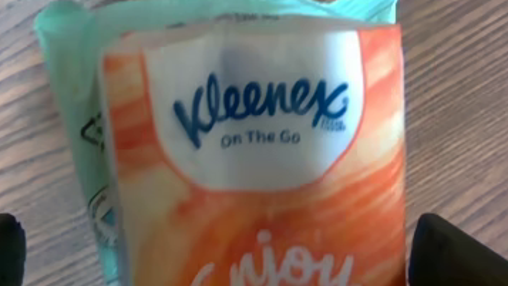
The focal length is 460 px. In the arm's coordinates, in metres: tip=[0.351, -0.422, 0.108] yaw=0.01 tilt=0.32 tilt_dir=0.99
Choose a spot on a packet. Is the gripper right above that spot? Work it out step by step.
Packet: pixel (255, 104)
Going straight down, the gripper lands at: (206, 240)
Gap right in the picture ~ 0.006 m
Gap up in the picture ~ 0.032 m
Picture right, in the arm's axes = (cos(yaw), sin(yaw)) = (cos(0.01), sin(0.01)) = (1.000, 0.010)
Picture up, in the arm's axes = (-sin(yaw), cos(yaw)) = (-0.010, 1.000)
Move = gap right * picture right + gap up * picture up = 0.006 * (1.000, 0.010) + 0.032 * (-0.010, 1.000) = (0.006, 0.032) m
Target = tip + move = (0.351, -0.422) + (0.006, 0.032) = (0.357, -0.390) m
Length of the move = sqrt(0.006**2 + 0.032**2) = 0.033 m
Lined up (within 0.02 m)? 0.033 >= 0.02, so no
